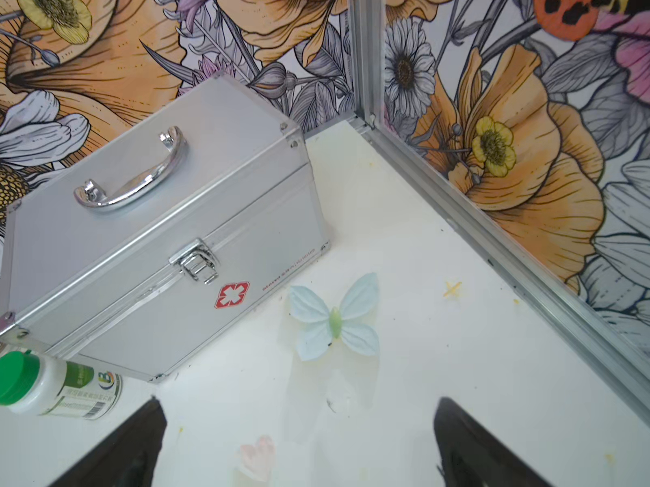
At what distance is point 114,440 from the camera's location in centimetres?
6.4

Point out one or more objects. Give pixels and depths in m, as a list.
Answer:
- metal case [151, 236]: 0.188 m

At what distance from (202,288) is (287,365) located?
116 millimetres

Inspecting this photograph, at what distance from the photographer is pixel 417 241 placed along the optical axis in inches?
13.34

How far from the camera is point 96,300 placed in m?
0.19

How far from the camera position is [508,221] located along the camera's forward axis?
1.237ft

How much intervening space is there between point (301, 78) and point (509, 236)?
14.73 inches

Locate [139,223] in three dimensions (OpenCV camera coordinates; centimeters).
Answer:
(-13.9, -1.4, 19.1)

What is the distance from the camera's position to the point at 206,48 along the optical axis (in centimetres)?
35.6

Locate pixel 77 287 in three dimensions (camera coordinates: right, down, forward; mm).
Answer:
(-175, 29, 174)

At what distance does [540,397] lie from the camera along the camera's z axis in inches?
9.54

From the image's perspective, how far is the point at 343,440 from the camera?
0.24m

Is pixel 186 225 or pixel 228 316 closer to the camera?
pixel 186 225

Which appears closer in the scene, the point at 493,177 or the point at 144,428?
the point at 144,428

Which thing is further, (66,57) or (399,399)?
(66,57)

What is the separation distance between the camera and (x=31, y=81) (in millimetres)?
291

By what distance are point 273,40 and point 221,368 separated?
1.354 feet

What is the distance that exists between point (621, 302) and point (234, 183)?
37.8 centimetres
